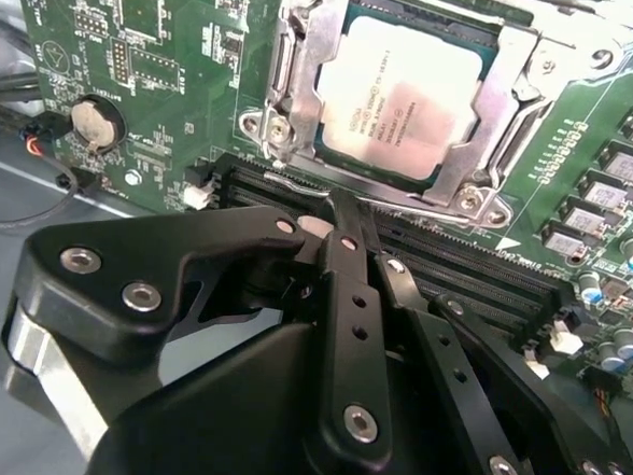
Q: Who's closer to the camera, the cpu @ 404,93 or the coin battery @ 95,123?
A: The cpu
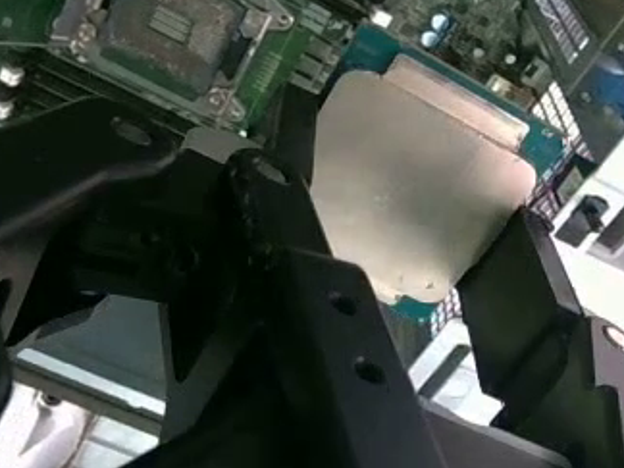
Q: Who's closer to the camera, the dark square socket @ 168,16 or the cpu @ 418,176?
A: The cpu
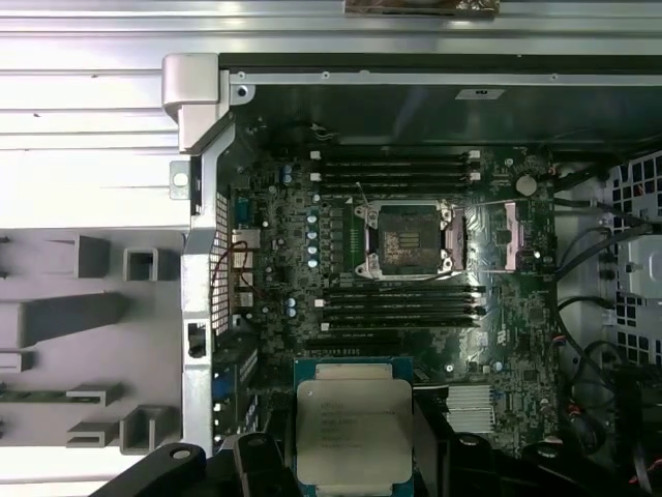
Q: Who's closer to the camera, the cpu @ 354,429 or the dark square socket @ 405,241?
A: The cpu
